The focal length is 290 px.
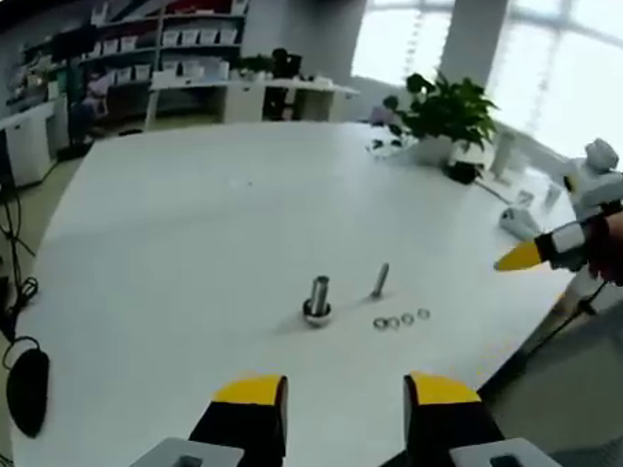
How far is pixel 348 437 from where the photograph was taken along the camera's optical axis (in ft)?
0.755

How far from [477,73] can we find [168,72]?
2.825 meters

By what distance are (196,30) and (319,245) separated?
496.2 cm

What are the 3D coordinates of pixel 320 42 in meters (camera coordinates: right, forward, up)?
(0.067, 4.155, 3.217)

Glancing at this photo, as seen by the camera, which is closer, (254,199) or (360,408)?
(360,408)

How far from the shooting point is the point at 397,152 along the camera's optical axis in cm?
104.4

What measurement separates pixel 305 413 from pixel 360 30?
4.500 meters

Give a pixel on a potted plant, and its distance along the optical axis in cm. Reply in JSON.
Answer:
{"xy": [445, 115], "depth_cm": 86.4}

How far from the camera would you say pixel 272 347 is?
0.312 m

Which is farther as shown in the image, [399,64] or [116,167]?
[399,64]

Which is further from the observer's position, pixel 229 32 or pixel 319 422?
pixel 229 32

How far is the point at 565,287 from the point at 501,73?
95.10 inches

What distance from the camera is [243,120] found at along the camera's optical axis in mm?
2776

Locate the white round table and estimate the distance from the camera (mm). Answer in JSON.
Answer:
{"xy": [199, 229], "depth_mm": 482}

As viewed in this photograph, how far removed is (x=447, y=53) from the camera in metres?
2.257

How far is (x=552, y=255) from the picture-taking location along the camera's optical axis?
212 mm

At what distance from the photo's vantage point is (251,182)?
25.97 inches

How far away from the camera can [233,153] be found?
810 mm

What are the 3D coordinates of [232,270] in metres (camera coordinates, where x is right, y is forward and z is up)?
(-0.115, 0.410, -0.052)
